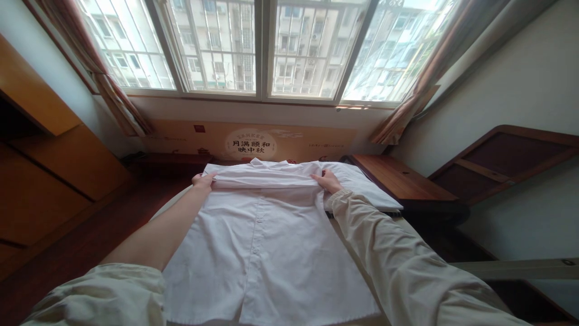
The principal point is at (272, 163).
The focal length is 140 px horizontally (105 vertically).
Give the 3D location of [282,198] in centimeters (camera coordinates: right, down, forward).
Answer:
(3.6, 16.7, 51.6)

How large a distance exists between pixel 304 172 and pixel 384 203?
29.5cm

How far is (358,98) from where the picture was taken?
4.145 feet

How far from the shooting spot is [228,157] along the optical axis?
5.588 ft

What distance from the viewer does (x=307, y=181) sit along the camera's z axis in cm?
54.0

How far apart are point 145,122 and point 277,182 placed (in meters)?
1.52

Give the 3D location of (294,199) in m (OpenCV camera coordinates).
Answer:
(0.078, 0.173, 0.510)

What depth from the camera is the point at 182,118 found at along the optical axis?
132.7 cm

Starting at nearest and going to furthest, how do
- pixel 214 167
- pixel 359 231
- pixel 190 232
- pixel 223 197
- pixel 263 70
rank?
pixel 359 231 < pixel 190 232 < pixel 223 197 < pixel 214 167 < pixel 263 70

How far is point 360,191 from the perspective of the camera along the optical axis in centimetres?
49.1

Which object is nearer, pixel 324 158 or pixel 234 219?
pixel 234 219

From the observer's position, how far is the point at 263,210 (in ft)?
1.54

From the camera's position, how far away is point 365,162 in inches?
51.00

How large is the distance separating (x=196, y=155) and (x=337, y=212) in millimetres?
1677

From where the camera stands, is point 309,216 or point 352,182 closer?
point 309,216

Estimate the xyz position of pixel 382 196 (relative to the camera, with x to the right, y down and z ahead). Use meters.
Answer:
(0.371, 0.147, 0.483)

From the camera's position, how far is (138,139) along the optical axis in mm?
1363

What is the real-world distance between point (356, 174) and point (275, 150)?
3.354ft

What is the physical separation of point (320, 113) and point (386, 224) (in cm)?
134.8

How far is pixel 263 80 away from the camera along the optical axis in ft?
3.77

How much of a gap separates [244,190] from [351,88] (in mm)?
1439

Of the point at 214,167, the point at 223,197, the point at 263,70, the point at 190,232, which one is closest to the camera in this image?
the point at 190,232

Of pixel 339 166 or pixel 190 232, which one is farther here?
pixel 339 166
